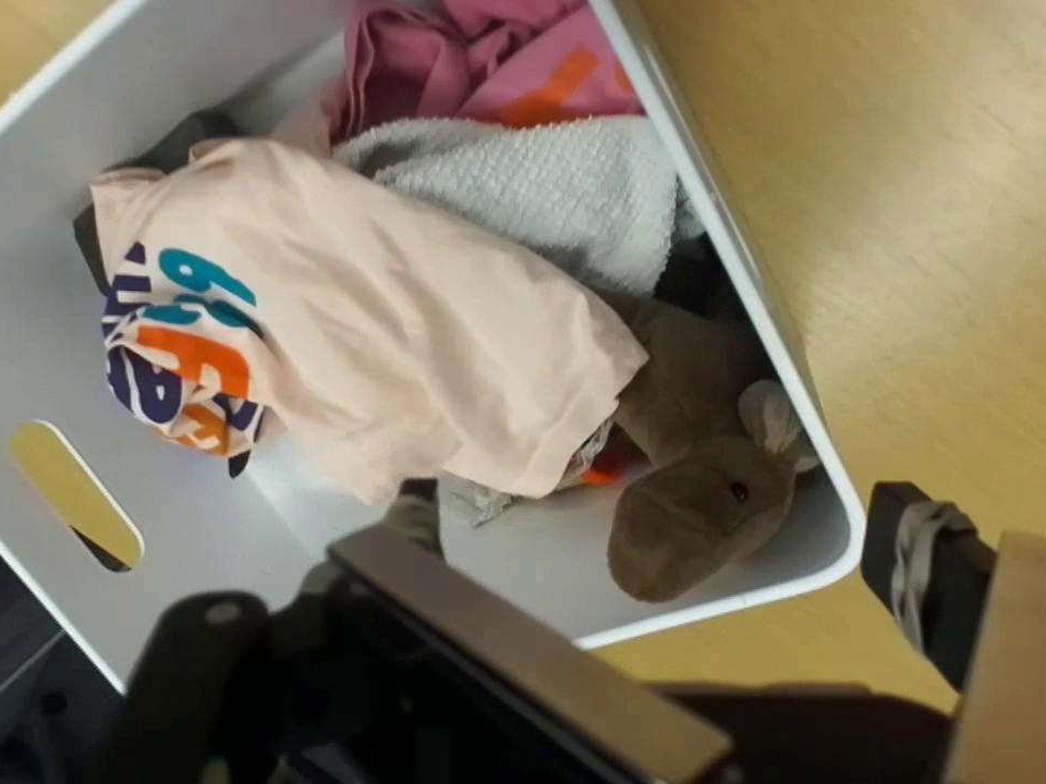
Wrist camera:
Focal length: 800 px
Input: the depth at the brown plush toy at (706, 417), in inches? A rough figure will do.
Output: About 12 in.
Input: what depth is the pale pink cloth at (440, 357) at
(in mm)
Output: About 352 mm.
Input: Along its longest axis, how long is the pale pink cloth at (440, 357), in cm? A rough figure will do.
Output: About 28 cm.
